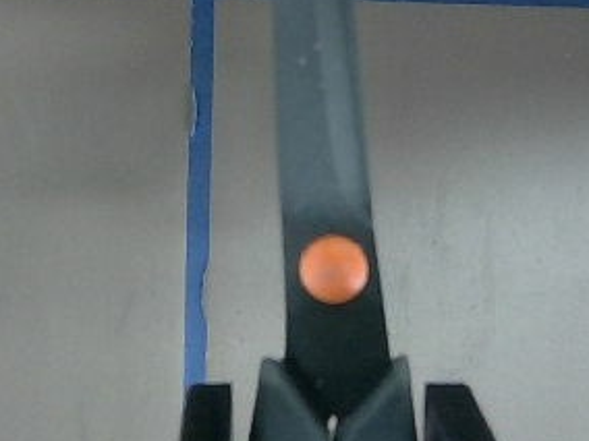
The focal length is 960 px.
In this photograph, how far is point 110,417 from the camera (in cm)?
43.2

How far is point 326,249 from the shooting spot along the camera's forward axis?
14.5 centimetres

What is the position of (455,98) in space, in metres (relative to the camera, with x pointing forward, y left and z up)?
(0.417, -0.070, 0.053)

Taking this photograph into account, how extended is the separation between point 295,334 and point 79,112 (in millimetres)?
283

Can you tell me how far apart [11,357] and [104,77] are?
0.13m

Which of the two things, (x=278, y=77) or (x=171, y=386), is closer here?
(x=278, y=77)

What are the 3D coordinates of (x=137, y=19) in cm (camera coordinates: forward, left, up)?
(40.2, 6.7, 8.6)

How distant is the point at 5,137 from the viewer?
407 millimetres

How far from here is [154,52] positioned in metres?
0.41

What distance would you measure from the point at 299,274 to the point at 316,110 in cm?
2.5

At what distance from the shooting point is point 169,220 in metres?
0.42

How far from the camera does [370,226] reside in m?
0.15

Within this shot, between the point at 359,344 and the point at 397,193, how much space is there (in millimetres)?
279

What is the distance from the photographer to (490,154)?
42.2 cm

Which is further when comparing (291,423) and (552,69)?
(552,69)

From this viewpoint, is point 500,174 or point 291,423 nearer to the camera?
point 291,423

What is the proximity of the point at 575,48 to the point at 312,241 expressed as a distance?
0.30 meters

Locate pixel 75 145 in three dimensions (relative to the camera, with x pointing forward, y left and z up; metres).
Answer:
(0.410, 0.095, 0.032)

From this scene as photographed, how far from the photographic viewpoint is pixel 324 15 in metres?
0.15

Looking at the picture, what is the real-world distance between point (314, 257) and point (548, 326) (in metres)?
0.32

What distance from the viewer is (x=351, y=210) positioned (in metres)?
0.14
